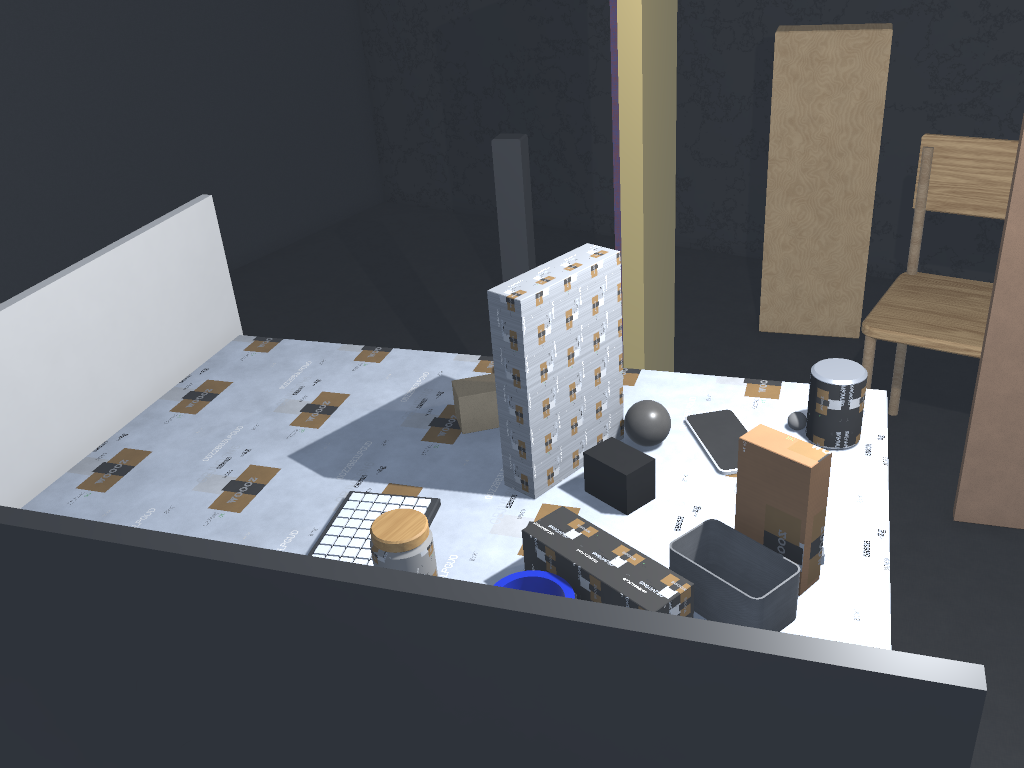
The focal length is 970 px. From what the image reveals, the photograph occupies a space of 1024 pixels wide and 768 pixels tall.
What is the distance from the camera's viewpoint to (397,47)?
471.7 centimetres

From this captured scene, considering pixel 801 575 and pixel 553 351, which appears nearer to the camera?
pixel 801 575

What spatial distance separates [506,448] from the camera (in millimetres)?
1296

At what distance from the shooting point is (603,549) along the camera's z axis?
108.2 centimetres

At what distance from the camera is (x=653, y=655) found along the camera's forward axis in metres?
0.60

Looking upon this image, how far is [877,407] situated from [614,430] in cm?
40.1

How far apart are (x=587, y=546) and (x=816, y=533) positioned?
0.25m

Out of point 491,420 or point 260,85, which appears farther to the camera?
point 260,85

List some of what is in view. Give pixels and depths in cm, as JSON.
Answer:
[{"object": "box", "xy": [784, 497], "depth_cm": 105.7}]

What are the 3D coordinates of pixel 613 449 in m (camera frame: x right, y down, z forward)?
(0.134, 0.086, 1.278)

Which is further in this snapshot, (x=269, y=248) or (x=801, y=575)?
(x=269, y=248)

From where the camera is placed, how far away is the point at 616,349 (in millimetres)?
1338

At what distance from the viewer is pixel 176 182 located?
13.454 ft

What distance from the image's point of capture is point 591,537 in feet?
3.62

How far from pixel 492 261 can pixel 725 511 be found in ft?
10.43

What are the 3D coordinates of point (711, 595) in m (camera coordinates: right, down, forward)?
(0.216, 0.229, 1.053)

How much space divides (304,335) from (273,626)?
123.99 inches

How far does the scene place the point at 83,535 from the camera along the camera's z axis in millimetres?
731
